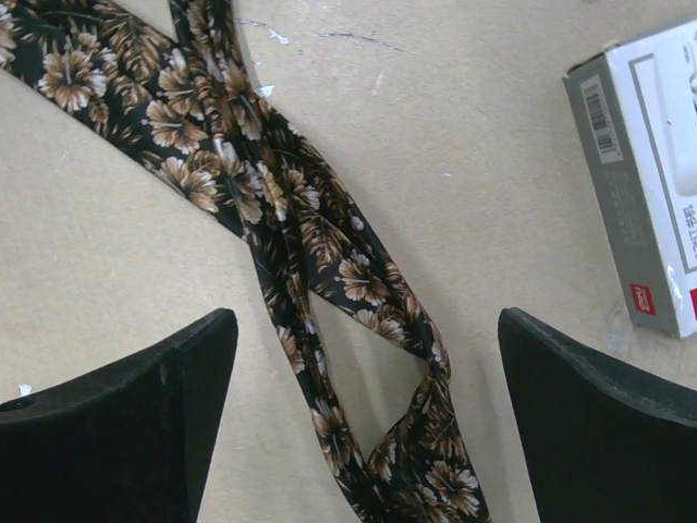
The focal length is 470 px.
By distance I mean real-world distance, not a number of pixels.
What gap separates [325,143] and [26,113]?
0.394ft

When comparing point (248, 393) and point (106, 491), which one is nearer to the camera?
point (106, 491)

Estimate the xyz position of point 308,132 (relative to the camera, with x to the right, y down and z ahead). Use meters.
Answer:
(-0.016, -0.053, 0.195)

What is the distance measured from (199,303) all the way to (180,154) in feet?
0.202

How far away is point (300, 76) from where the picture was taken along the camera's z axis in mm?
192

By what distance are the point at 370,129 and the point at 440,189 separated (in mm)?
38

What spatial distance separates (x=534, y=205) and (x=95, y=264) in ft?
0.611

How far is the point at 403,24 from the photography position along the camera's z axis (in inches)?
7.46

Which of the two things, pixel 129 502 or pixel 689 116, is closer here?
pixel 129 502

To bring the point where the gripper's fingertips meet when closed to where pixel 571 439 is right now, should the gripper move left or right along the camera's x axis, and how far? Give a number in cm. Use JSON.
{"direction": "right", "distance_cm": 4.0}

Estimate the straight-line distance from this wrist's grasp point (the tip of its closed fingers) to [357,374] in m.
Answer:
0.065

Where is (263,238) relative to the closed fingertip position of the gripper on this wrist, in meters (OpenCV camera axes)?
(-0.035, -0.026, 0.018)

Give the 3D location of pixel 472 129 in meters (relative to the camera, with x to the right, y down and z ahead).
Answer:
(0.051, -0.055, 0.194)

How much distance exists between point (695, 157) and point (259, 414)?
0.198 metres

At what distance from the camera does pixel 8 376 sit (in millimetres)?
208

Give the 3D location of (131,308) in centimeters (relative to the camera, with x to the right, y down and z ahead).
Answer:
(-9.2, 2.0, 20.4)

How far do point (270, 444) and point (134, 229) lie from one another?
109 mm

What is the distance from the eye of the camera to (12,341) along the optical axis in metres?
0.206

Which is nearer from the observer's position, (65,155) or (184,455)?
(184,455)

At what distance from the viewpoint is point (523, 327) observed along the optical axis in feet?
0.407

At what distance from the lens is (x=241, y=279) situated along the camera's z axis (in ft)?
0.663

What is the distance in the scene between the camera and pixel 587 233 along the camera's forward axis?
0.198 metres

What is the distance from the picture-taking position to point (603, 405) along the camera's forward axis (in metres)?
0.080

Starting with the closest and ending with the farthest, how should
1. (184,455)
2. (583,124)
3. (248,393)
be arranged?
(184,455)
(583,124)
(248,393)

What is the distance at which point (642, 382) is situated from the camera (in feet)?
0.272

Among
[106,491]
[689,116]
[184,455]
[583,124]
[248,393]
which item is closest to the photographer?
[106,491]

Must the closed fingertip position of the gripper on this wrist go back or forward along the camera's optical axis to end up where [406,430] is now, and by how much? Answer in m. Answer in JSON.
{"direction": "forward", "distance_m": 0.029}
